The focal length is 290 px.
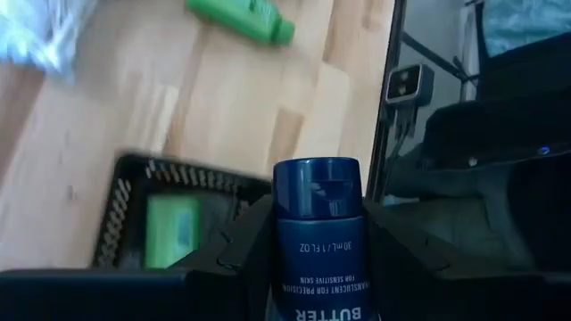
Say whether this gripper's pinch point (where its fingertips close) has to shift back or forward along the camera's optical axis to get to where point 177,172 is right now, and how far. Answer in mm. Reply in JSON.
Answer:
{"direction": "forward", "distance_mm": 110}

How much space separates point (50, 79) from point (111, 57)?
4.6cm

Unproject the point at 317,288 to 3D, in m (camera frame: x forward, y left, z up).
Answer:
(0.079, -0.008, -0.034)

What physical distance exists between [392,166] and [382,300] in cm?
32.8

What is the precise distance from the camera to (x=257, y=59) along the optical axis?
29.9 centimetres

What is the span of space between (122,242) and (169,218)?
1.65 inches

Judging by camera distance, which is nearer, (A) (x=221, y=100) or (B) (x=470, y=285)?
(B) (x=470, y=285)

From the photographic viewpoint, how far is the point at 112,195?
0.20 m

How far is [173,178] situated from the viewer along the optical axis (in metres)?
0.23

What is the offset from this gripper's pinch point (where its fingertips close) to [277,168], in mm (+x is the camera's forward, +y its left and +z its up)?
(-18, 13, 17)

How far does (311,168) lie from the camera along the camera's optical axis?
8.5cm

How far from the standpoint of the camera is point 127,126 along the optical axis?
234 millimetres

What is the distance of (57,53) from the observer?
0.20 meters

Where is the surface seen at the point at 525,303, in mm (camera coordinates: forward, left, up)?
(37, -31, -18)

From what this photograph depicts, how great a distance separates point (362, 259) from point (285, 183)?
0.103 ft

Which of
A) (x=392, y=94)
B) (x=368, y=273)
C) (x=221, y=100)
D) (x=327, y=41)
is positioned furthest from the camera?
(x=392, y=94)

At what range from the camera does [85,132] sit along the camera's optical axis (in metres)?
0.22

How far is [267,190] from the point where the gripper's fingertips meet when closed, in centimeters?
13.0

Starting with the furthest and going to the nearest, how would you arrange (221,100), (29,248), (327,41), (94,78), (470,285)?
1. (327,41)
2. (221,100)
3. (94,78)
4. (29,248)
5. (470,285)

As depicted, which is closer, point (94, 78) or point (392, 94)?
point (94, 78)

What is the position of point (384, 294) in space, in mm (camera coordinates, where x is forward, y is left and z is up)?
(78, -26, -36)

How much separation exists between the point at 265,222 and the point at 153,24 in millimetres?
243

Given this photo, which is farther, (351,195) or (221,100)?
(221,100)

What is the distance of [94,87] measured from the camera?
0.735 ft

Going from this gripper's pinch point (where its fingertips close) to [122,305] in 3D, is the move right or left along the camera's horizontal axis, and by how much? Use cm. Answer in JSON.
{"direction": "left", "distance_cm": 3.0}

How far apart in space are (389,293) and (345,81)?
1.047ft

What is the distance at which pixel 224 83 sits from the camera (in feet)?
0.92
